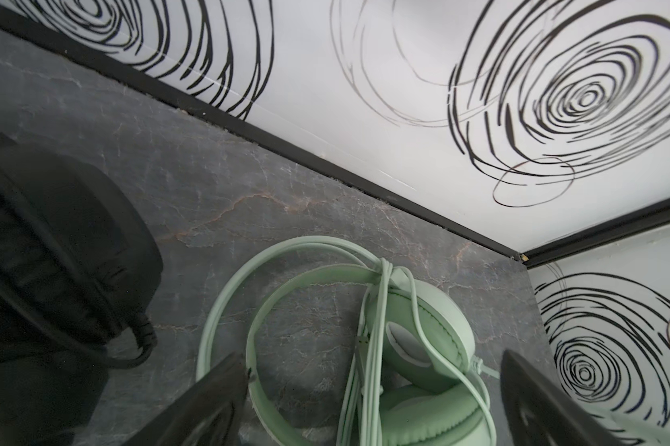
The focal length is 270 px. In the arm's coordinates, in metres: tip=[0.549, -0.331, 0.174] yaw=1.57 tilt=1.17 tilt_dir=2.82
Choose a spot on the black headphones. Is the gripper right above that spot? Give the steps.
Black headphones: at (76, 256)
Spot straight below the gripper: (242, 387)
Gap right in the picture ≈ -0.100 m
Gap up in the picture ≈ 0.039 m
Picture right, in the arm's axes = (cos(yaw), sin(yaw)) = (cos(1.57), sin(1.57)) = (0.001, 1.000)
Picture up, in the arm's axes = (-sin(yaw), cos(yaw)) = (-1.000, 0.001)
Move = gap right * picture right + gap up * picture up = -0.100 * (0.001, 1.000) + 0.039 * (-1.000, 0.001) = (-0.039, -0.100) m
Goal = tip + move = (0.549, -0.331) + (-0.039, -0.100) = (0.510, -0.431) m
Distance to move = sqrt((-0.039)^2 + (-0.100)^2) = 0.107 m
Lined up (within 0.02 m)? 0.107 >= 0.02, so no
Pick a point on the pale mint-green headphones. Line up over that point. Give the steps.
Pale mint-green headphones: at (435, 411)
Spot straight below the gripper: (242, 387)
Gap right in the picture ≈ 0.110 m
Gap up in the picture ≈ -0.015 m
Picture right, in the arm's axes = (cos(yaw), sin(yaw)) = (cos(1.57), sin(1.57)) = (0.001, 1.000)
Picture up, in the arm's axes = (-sin(yaw), cos(yaw)) = (-1.000, 0.001)
Move = gap right * picture right + gap up * picture up = 0.110 * (0.001, 1.000) + (-0.015) * (-1.000, 0.001) = (0.015, 0.110) m
Goal = tip + move = (0.549, -0.331) + (0.015, 0.110) = (0.564, -0.221) m
Distance to move = sqrt(0.015^2 + 0.110^2) = 0.111 m
Already lined up (within 0.02 m)? 0.111 >= 0.02, so no
